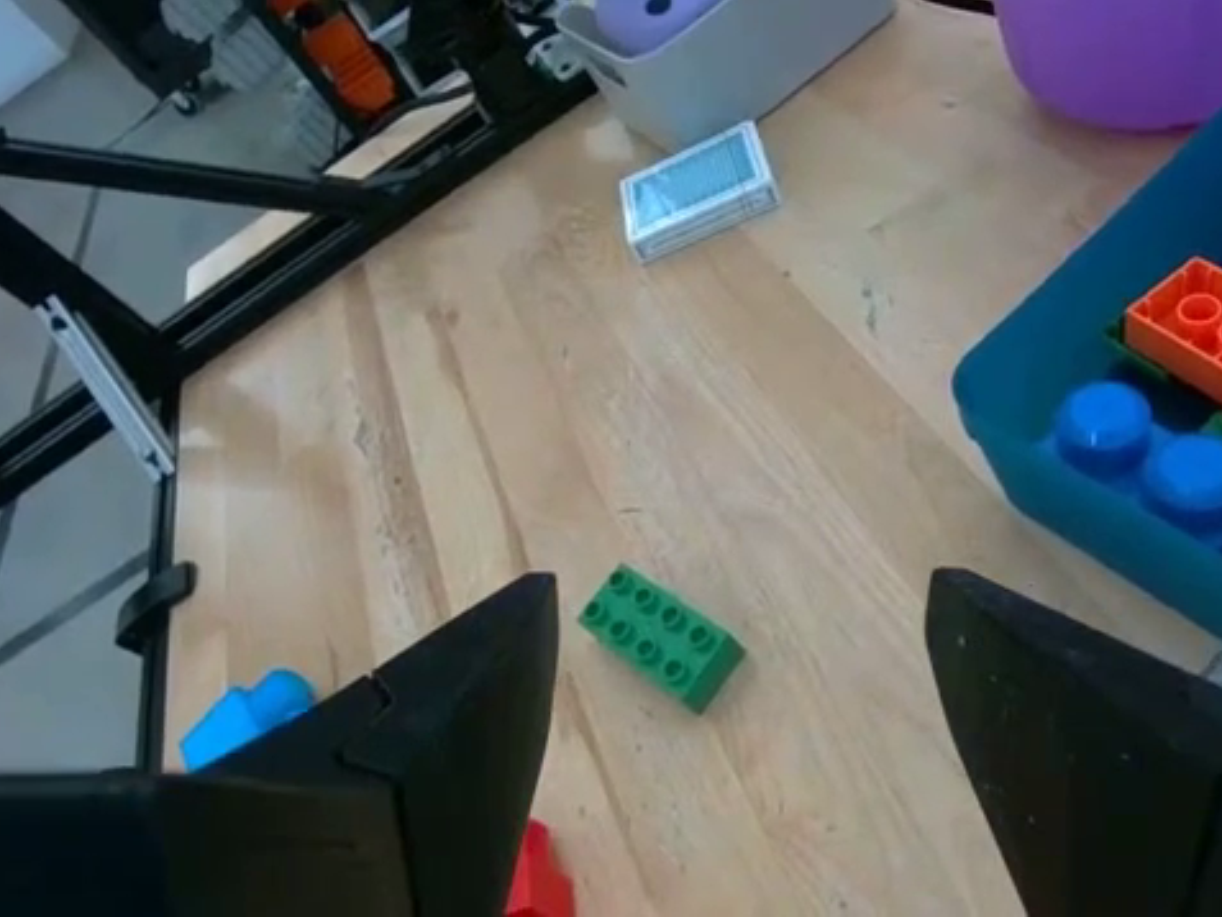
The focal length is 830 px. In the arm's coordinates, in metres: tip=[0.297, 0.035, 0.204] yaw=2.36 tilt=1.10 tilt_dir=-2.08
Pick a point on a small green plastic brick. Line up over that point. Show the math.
Small green plastic brick: pixel (687, 657)
Going straight down, the gripper lands at: (1006, 891)
Gap right in the image: about -0.092 m
Gap up in the image: about 0.086 m
Image right, in the arm's axes = (cos(yaw), sin(yaw)) = (cos(2.36), sin(2.36)) = (-0.710, 0.704)
Image up, in the arm's axes = (-sin(yaw), cos(yaw)) = (-0.704, -0.710)
Move = gap right * image right + gap up * image up = -0.092 * (-0.710, 0.704) + 0.086 * (-0.704, -0.710) = (0.005, -0.126) m
Target = tip + move = (0.297, 0.035) + (0.005, -0.126) = (0.302, -0.091) m
Distance to move = sqrt(0.005^2 + (-0.126)^2) = 0.126 m
Already lined up (within 0.02 m)? 0.126 >= 0.02, so no
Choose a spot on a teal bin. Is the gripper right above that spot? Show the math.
Teal bin: pixel (1041, 354)
Going straight down, the gripper lands at: (1006, 891)
Gap right in the image: about 0.060 m
Gap up in the image: about 0.162 m
Image right, in the arm's axes = (cos(yaw), sin(yaw)) = (cos(2.36), sin(2.36)) = (-0.710, 0.704)
Image up, in the arm's axes = (-sin(yaw), cos(yaw)) = (-0.704, -0.710)
Move = gap right * image right + gap up * image up = 0.060 * (-0.710, 0.704) + 0.162 * (-0.704, -0.710) = (-0.157, -0.073) m
Target = tip + move = (0.297, 0.035) + (-0.157, -0.073) = (0.140, -0.038) m
Distance to move = sqrt((-0.157)^2 + (-0.073)^2) = 0.173 m
Lined up (within 0.02 m)? 0.173 >= 0.02, so no
